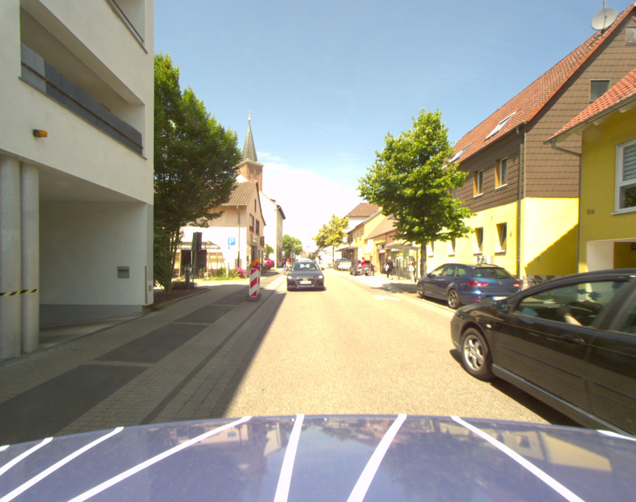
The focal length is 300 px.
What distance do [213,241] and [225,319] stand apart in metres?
15.6

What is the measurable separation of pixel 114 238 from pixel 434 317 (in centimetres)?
946

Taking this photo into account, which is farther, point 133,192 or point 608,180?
point 608,180

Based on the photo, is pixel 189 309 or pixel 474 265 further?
pixel 474 265

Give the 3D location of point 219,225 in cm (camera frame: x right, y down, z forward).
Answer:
(-751, -188, 2244)

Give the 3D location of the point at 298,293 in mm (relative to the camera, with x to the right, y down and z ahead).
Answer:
(-1003, 2051, 14220)

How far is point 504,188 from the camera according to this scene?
47.9 feet

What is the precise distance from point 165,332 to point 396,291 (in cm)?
1202

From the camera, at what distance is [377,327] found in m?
7.47

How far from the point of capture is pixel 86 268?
24.9 feet

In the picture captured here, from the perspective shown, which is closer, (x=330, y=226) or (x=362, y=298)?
(x=362, y=298)

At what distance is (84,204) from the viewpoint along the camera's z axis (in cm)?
713

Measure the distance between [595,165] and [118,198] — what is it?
13416mm

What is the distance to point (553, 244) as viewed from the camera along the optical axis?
12.8 meters

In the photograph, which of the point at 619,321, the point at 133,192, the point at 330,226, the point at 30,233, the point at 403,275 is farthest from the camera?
the point at 330,226

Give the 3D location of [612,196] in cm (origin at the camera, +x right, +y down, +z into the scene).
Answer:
(843, -155, 930)

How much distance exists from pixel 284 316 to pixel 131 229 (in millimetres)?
4686

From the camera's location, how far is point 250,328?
7164 mm

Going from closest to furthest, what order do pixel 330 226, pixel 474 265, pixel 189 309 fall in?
pixel 189 309, pixel 474 265, pixel 330 226

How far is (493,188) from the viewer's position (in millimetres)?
14894

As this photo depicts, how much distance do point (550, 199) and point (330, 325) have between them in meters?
11.1

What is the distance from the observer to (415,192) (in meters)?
12.3

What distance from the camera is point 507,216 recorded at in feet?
45.3
